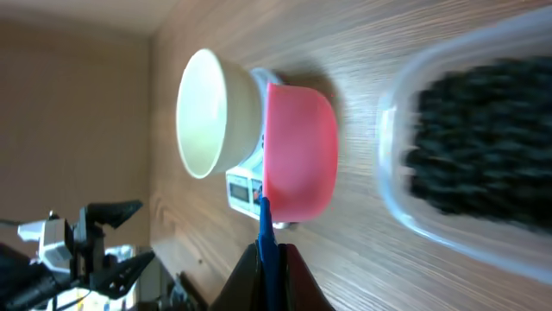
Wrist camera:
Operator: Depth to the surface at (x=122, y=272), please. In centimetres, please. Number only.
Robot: 38.5
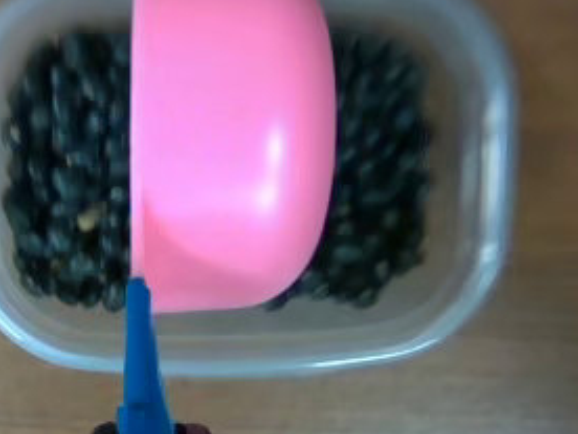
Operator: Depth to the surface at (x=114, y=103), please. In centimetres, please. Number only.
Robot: 20.2
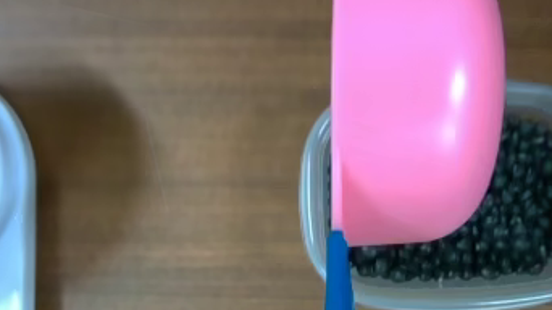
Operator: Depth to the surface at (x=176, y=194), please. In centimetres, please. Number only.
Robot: 35.0
